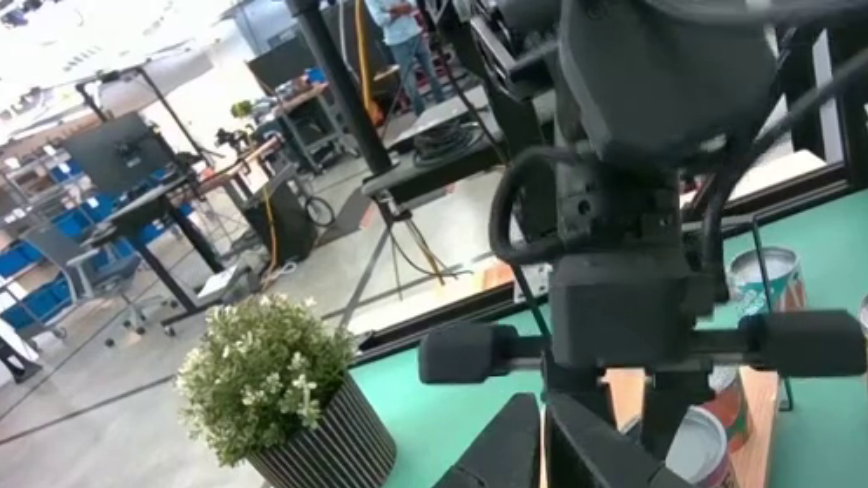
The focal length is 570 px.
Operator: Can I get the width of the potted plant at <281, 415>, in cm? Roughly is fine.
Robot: 15 cm
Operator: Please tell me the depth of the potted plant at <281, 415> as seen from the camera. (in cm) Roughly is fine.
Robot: 52 cm
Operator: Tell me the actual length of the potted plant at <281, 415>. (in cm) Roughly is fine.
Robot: 23 cm
